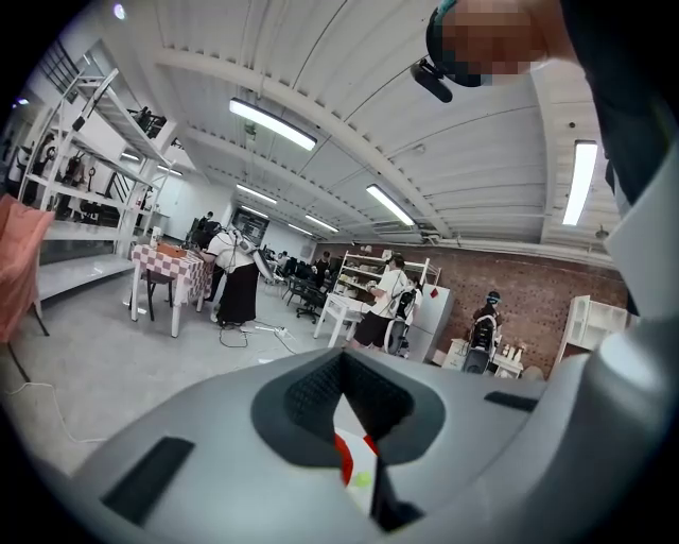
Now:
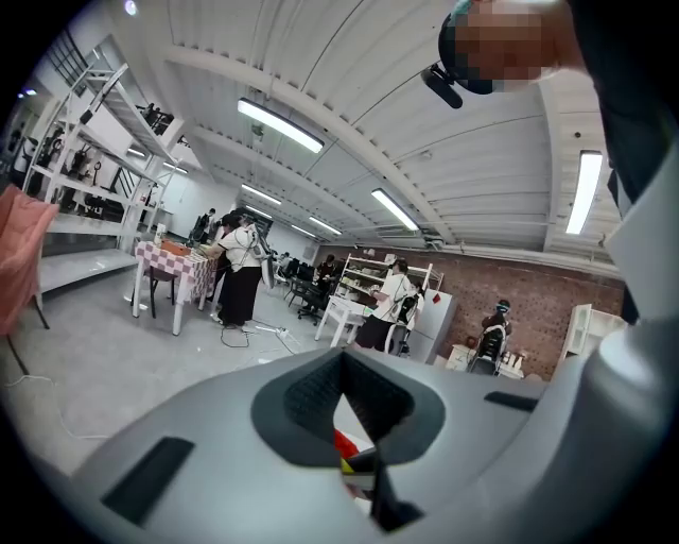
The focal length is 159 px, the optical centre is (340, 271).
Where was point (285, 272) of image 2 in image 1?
[283, 271]
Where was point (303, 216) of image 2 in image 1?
[300, 214]
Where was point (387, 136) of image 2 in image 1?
[380, 131]
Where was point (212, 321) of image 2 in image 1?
[211, 322]
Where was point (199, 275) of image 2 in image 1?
[196, 277]
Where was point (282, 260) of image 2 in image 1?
[280, 260]
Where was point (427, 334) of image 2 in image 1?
[425, 328]
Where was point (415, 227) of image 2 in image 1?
[411, 222]
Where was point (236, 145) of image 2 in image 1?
[229, 145]
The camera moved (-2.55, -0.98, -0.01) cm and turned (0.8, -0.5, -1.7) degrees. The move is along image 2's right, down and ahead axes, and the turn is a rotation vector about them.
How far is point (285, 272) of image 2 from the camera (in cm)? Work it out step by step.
Match in image 1: (283, 271)
Lens distortion: small
With the camera's turn undone = (283, 271) rotated by (-0.8, 0.5, 1.7) degrees = (285, 272)
Parallax in x = 285 - 285 = 0 px, too small to triangulate
Estimated depth ≈ 487.4 cm
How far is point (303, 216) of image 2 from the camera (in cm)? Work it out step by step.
Match in image 1: (300, 214)
Lens distortion: small
With the camera's turn undone = (300, 214) rotated by (-0.8, 0.5, 1.7) degrees = (303, 215)
Parallax in y = 215 - 216 = -1 px, too small to triangulate
Estimated depth ≈ 469.7 cm
